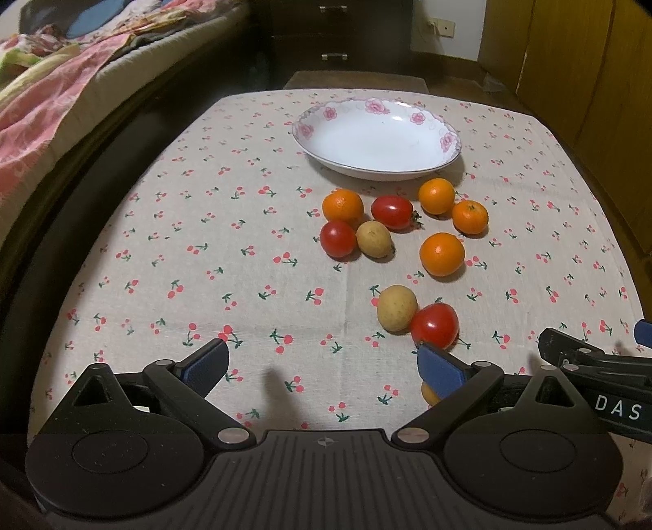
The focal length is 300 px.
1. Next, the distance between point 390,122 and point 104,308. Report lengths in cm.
38.7 centimeters
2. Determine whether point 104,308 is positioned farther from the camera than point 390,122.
No
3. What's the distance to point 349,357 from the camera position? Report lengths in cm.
19.5 centimeters
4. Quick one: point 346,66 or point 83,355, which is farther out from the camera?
Point 346,66
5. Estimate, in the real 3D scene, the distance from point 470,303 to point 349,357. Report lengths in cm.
10.3 centimeters
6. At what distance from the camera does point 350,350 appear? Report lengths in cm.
19.7 centimeters
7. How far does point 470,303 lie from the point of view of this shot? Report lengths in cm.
21.3 centimeters
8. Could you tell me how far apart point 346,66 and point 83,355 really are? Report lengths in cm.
116.4 centimeters
